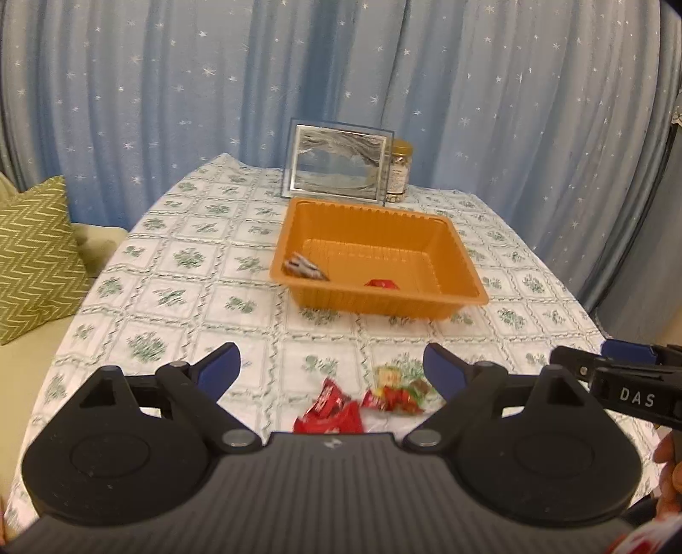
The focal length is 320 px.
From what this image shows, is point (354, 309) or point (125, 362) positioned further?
point (354, 309)

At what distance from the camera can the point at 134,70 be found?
0.615m

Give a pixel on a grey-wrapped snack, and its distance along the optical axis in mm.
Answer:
[303, 267], 355 mm

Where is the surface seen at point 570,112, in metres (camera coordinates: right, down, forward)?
(0.765, -0.506, 0.712)

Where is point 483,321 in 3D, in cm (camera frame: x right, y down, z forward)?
(22.0, 7.5, 42.2)

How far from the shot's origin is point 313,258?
48.6 cm

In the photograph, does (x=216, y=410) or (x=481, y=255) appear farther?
(x=481, y=255)

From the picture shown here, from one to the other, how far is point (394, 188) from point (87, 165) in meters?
0.988

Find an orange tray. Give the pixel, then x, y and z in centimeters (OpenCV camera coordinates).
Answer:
[460,264], at (18.5, -0.9, 43.4)

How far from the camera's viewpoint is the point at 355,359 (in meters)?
0.346

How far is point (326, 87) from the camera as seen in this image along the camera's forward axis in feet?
2.514

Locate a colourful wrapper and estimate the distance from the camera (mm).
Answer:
(400,390), 292 mm

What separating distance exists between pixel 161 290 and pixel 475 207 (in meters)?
0.756

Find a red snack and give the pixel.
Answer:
(381, 283)

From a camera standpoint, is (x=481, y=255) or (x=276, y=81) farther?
(x=276, y=81)

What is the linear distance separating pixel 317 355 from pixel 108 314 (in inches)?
10.66

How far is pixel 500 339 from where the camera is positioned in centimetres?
39.3

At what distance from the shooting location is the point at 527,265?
557 millimetres

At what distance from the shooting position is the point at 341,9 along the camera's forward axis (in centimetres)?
62.0

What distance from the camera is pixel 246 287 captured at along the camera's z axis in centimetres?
41.7

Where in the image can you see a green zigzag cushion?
(34, 255)

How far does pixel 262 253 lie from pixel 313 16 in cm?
64.2
